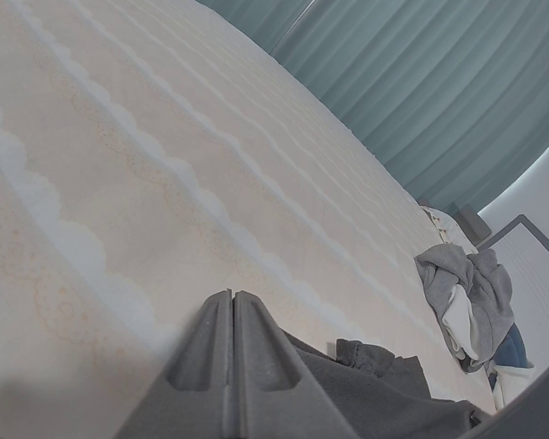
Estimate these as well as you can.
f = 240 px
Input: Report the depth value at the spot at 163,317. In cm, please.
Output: about 8.8 centimeters
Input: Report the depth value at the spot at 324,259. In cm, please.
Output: about 20.2 centimeters
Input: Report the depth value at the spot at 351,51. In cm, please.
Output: about 116.7 centimeters
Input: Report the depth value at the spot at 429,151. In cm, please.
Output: about 134.1 centimeters
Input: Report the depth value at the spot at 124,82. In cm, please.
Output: about 14.2 centimeters
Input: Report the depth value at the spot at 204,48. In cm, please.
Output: about 33.7 centimeters
